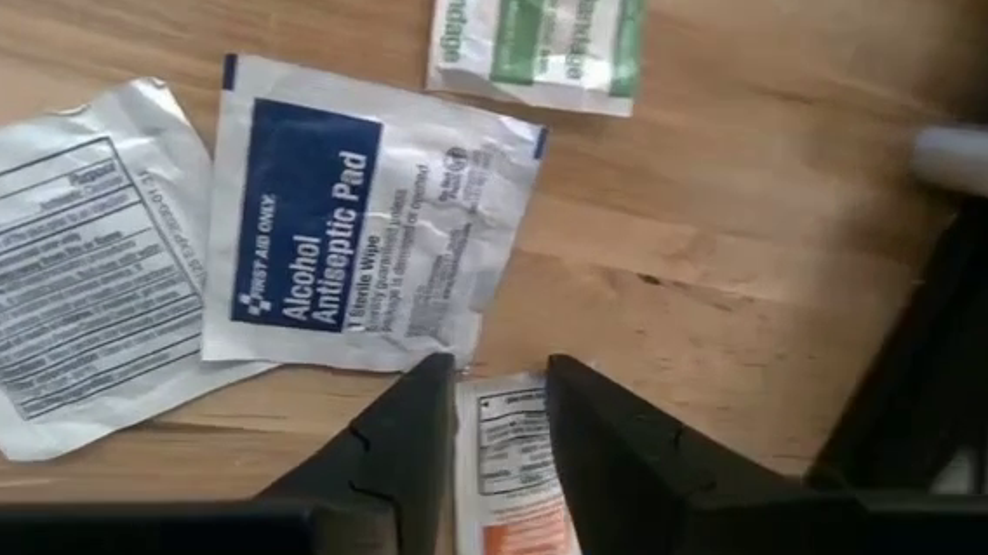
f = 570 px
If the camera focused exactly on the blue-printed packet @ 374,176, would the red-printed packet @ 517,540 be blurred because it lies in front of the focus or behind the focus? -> behind the focus
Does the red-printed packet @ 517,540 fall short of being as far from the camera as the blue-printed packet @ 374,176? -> no
